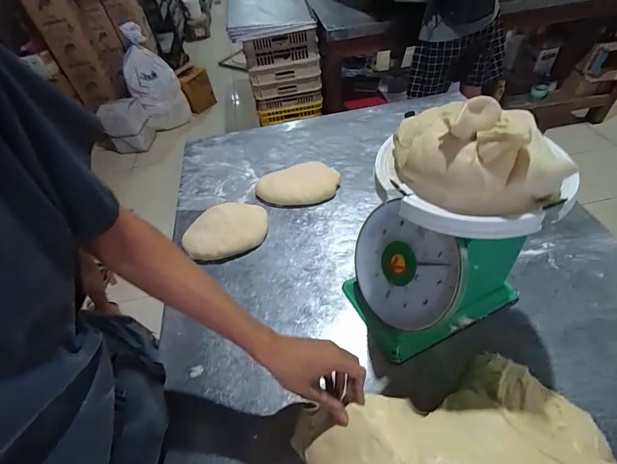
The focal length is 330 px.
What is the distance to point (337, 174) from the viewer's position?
0.819m

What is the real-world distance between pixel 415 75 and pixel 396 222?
129.0 cm

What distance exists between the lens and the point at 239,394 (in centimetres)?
52.7

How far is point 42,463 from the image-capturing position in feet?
0.863

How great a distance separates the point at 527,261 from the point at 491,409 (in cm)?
32.7

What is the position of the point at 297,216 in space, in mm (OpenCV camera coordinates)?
(-26, -35, 763)

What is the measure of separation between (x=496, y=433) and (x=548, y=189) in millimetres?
285

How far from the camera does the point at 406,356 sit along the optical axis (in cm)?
52.6

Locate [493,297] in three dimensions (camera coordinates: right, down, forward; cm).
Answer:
(31.7, 11.2, 57.1)

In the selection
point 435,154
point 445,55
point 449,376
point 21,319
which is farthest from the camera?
point 445,55

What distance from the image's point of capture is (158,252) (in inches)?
15.84

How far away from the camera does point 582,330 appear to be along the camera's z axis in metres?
0.544

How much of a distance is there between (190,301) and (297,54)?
1632mm

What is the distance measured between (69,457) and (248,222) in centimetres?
50.6

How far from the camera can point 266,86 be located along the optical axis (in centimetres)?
178.5

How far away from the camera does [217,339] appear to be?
1.943ft

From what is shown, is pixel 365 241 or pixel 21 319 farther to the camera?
pixel 365 241

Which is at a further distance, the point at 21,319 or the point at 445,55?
the point at 445,55

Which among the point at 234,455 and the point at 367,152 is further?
the point at 367,152

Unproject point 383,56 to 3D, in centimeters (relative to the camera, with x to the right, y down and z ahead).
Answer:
(51.9, -120.5, 228.8)

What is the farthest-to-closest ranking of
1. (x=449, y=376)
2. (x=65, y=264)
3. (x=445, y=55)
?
(x=445, y=55) > (x=449, y=376) > (x=65, y=264)

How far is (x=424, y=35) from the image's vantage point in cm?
144.6

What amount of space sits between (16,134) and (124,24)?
2.311 metres
